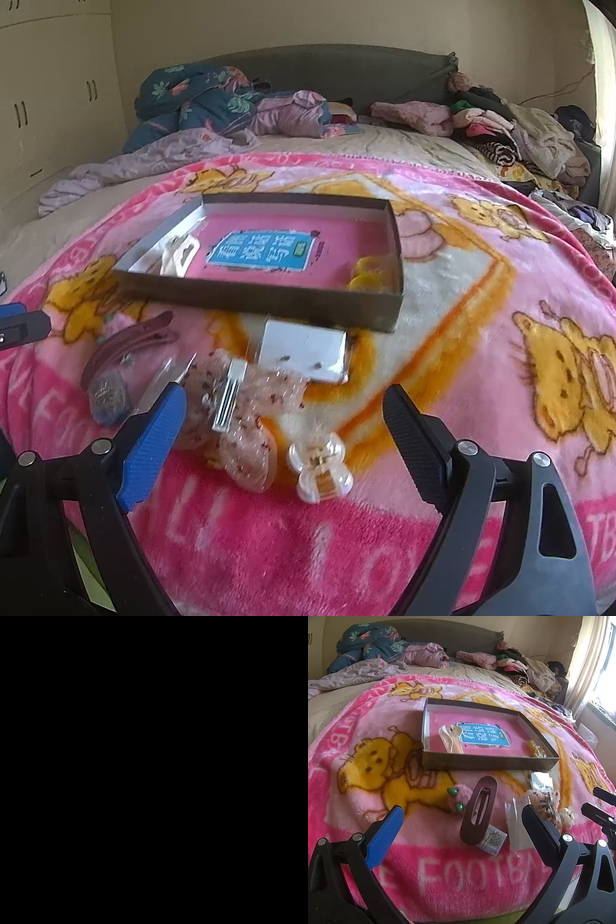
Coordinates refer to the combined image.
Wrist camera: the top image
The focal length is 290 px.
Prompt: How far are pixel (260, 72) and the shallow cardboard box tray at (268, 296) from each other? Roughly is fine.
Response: 216 cm

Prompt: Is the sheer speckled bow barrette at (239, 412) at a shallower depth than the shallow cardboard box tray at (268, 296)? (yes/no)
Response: yes

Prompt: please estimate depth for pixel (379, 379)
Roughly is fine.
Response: 22 cm

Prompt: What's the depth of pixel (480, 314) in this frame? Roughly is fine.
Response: 26 cm

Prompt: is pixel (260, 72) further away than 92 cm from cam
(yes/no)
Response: yes

